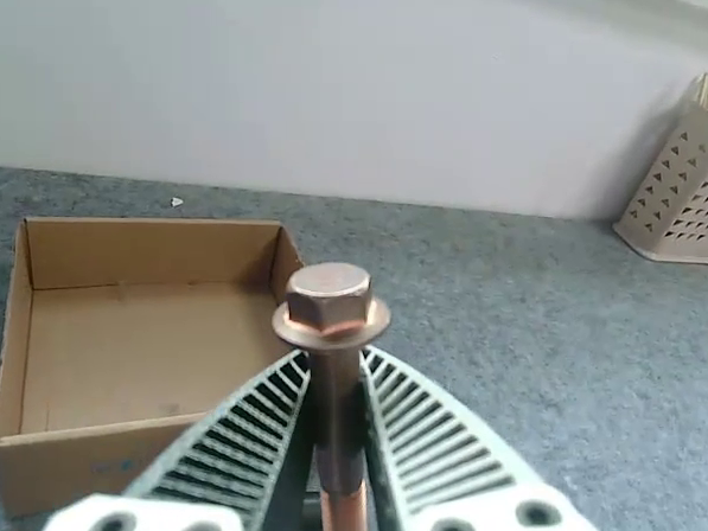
- what depth is the spot at pixel [667, 505] at
- 334mm
- Which is nearer to the camera, would you say: the spot at pixel [533, 523] or the spot at pixel [343, 331]?
- the spot at pixel [533, 523]
- Say how far the spot at pixel [533, 523] is from the spot at pixel [31, 337].
- 299mm
- Distance of the spot at pixel [300, 424] from the lens?
- 104mm
- The spot at pixel [604, 257] is how far from the camera?
- 599mm
- Can you tell how far the spot at pixel [90, 516] is from the camera?
- 73mm
- please estimate depth for the spot at pixel [31, 337]
- 296mm
- distance the spot at pixel [343, 331] and the spot at pixel [667, 505]
- 341mm
